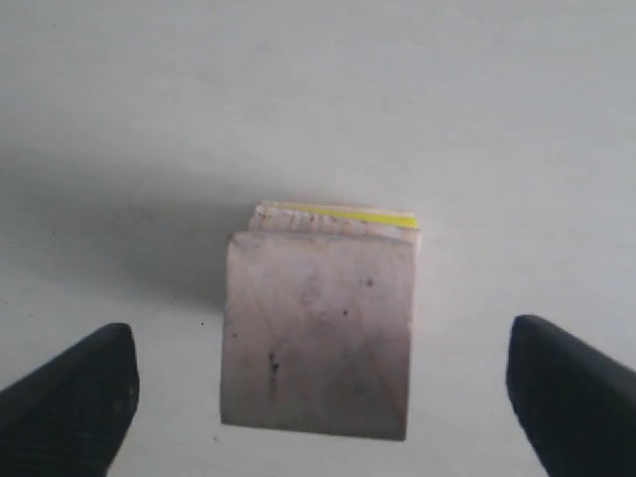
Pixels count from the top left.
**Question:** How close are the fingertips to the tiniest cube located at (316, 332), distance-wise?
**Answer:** about 2.0 cm

